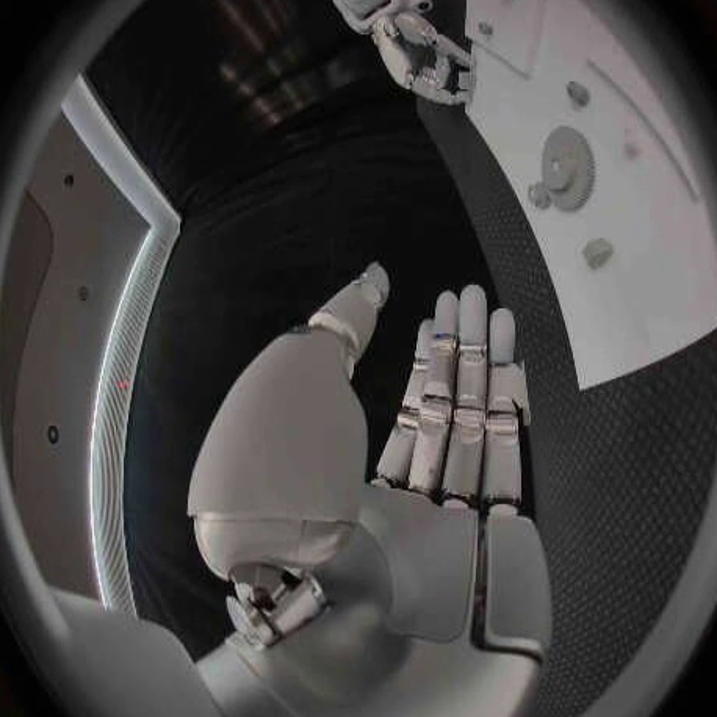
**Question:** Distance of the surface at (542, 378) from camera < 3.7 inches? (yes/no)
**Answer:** no

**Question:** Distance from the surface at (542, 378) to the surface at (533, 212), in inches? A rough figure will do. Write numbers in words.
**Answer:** six inches

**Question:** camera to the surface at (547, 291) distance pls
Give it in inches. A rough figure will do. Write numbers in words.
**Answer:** seven inches

